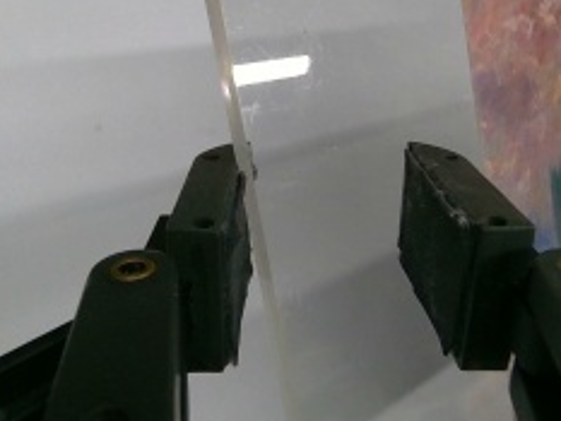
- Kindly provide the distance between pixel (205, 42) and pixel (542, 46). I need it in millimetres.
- About 181 millimetres
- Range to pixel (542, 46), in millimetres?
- About 162 millimetres
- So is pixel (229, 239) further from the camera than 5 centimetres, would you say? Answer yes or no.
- Yes
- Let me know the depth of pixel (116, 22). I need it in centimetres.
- About 27 centimetres
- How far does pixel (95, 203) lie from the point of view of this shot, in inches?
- About 9 inches
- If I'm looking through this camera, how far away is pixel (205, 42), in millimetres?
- About 286 millimetres
